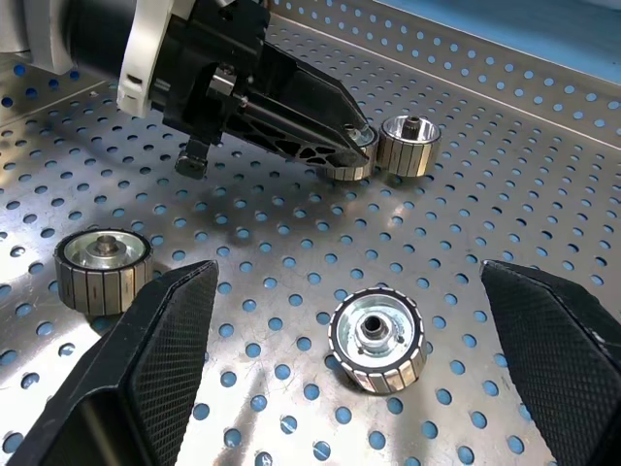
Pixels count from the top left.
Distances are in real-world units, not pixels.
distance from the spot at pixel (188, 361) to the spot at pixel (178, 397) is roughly 8 mm
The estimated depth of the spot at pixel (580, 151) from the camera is 277 mm.
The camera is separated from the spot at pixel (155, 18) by 131 mm.
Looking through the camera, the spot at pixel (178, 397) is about 72 mm away.
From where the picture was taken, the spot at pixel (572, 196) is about 244 mm away.
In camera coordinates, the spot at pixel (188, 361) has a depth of 79 mm.
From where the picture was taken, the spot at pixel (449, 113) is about 299 mm away.
